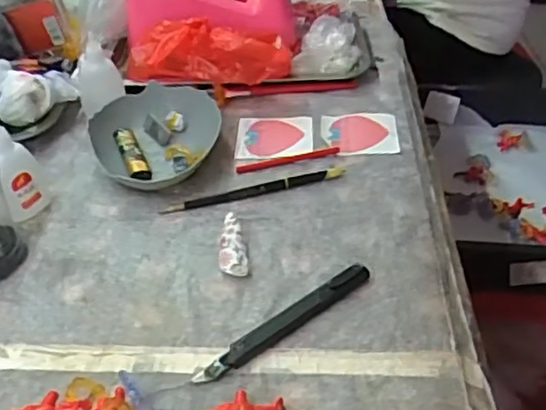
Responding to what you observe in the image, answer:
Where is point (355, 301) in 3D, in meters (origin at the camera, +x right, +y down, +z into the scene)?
(0.057, 0.067, 0.447)

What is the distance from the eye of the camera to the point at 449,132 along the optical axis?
1.11 meters

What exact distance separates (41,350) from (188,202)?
175mm

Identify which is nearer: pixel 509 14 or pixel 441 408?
pixel 441 408

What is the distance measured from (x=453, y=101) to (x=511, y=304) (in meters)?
0.37

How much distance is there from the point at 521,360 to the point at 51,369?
79.0 centimetres

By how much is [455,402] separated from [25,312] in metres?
0.29

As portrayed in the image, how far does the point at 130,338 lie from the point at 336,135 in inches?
11.42

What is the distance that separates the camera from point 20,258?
1.621 feet

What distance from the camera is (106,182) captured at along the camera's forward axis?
1.839ft

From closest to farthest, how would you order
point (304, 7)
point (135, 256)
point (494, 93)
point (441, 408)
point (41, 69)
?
point (441, 408) < point (135, 256) < point (41, 69) < point (304, 7) < point (494, 93)

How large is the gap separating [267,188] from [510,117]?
0.71 metres

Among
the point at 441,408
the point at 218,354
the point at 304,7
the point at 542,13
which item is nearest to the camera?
the point at 441,408

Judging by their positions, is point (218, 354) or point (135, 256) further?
point (135, 256)

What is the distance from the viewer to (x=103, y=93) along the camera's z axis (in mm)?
658

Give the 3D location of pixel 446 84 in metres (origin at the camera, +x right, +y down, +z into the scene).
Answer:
(0.297, -0.207, 1.105)

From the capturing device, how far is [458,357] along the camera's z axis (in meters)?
0.41

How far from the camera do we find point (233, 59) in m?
0.66

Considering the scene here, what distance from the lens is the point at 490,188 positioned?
3.322 ft

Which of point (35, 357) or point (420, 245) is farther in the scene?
point (420, 245)

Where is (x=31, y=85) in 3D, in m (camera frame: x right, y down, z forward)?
(-0.231, -0.114, 0.605)

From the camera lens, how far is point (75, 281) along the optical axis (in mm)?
473

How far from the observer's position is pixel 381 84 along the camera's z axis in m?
0.70
